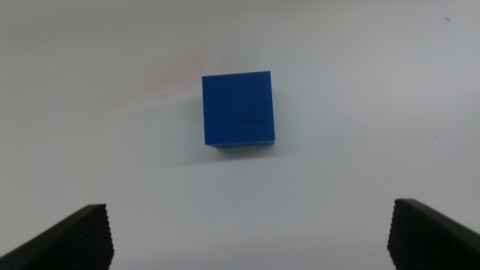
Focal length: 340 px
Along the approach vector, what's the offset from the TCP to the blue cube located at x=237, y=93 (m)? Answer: Approx. 0.135 m.
